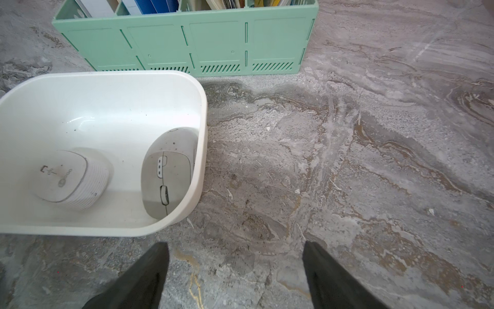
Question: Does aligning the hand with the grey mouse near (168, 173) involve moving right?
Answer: no

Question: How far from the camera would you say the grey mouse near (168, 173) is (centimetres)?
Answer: I'd say 18.3 centimeters.

